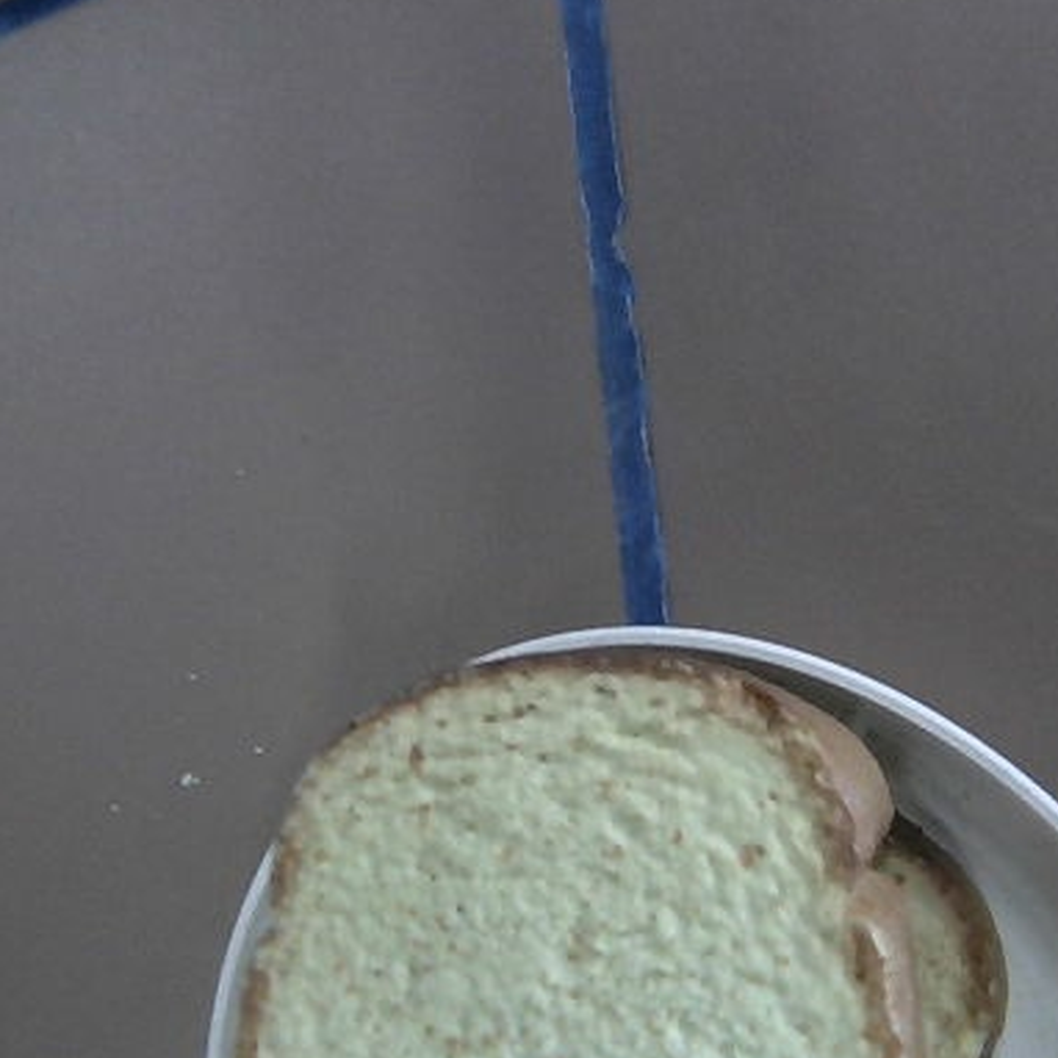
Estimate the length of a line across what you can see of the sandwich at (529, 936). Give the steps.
Actual size ~ 12.4 cm
Opposite edges: (264, 936), (992, 936)
Apparent size = 992 - 264 = 728 px
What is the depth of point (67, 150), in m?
0.33
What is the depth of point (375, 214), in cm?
28.9
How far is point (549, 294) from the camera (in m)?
0.27
